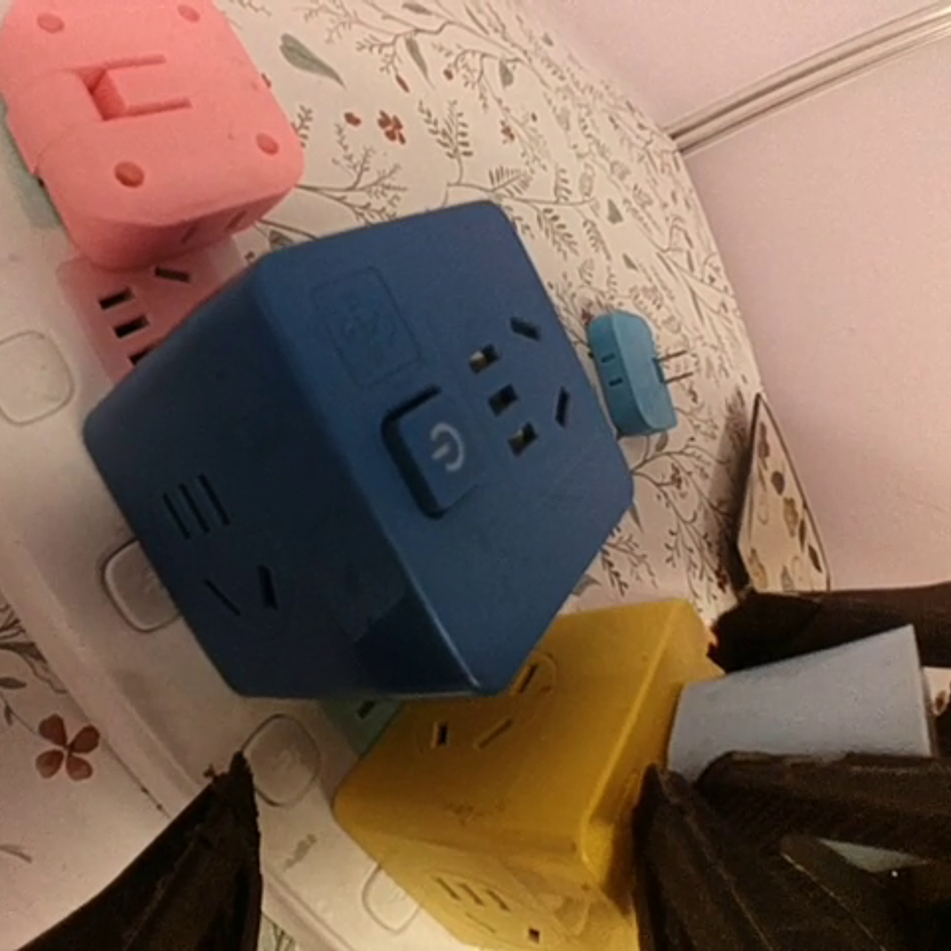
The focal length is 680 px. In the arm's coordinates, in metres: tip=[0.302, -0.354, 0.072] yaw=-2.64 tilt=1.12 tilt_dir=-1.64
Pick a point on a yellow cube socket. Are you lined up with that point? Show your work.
Yellow cube socket: pixel (551, 694)
Going straight down, the gripper lands at: (295, 790)
Error right in the picture ≈ 0.025 m
Error up in the picture ≈ 0.019 m
Picture right, in the arm's axes = (cos(yaw), sin(yaw)) = (cos(-2.64), sin(-2.64)) = (-0.877, -0.481)
Picture up, in the arm's axes = (-sin(yaw), cos(yaw)) = (0.481, -0.877)
Move = error right × picture right + error up × picture up = 0.025 × (-0.877, -0.481) + 0.019 × (0.481, -0.877) = (-0.013, -0.029) m
Goal = tip + move = (0.302, -0.354) + (-0.013, -0.029) = (0.289, -0.383) m
Distance to move = √((-0.013)² + (-0.029)²) = 0.032 m
Lined up (within 0.02 m)? 0.032 ≥ 0.02, so no
